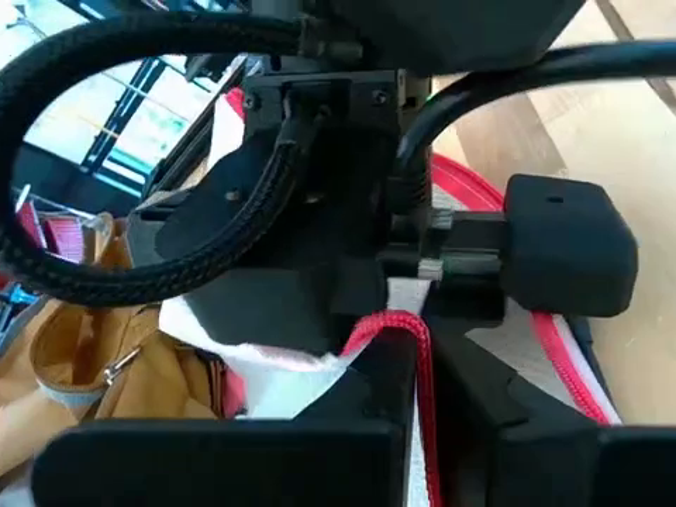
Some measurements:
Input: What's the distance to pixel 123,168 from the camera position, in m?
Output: 3.563 m
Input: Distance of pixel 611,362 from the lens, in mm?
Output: 156 mm
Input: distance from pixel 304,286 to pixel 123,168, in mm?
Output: 3858 mm
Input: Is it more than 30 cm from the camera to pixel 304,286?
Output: no
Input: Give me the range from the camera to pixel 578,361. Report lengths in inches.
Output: 5.9 in
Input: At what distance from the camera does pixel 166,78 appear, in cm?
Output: 323.5 cm
